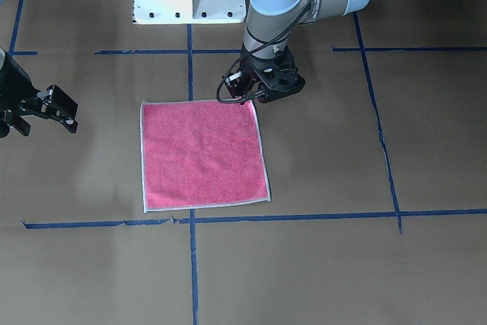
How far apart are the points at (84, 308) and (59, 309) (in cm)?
4.3
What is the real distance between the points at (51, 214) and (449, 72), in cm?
91.6
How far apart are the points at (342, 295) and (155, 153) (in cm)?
44.7
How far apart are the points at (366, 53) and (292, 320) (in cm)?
62.2
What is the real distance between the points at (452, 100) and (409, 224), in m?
0.323
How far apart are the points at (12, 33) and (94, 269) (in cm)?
58.5
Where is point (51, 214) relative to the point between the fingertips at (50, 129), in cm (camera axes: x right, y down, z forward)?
-2.5, 15.3, 6.9
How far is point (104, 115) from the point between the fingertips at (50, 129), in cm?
17.9
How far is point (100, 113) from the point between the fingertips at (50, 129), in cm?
17.9
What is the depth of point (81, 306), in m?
0.761
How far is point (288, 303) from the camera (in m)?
0.780
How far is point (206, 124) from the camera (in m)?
0.917
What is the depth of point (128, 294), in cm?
77.6
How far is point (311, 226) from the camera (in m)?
0.841
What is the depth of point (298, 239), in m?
0.829
